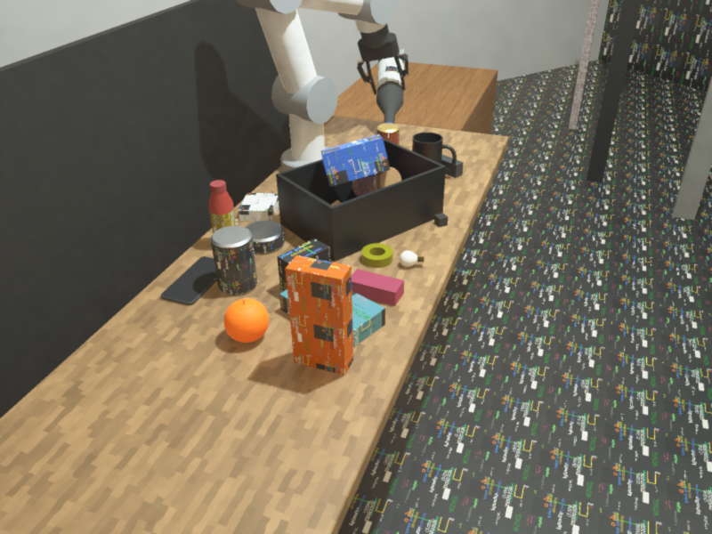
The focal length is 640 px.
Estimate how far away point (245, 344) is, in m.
1.066
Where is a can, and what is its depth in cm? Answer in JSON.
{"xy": [234, 260], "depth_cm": 113.8}
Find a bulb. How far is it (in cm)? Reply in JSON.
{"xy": [409, 259], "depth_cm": 123.5}
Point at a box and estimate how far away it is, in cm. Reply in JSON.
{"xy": [320, 313], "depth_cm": 94.8}
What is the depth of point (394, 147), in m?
1.464
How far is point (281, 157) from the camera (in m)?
1.623
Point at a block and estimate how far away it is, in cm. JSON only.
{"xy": [377, 287], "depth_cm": 114.8}
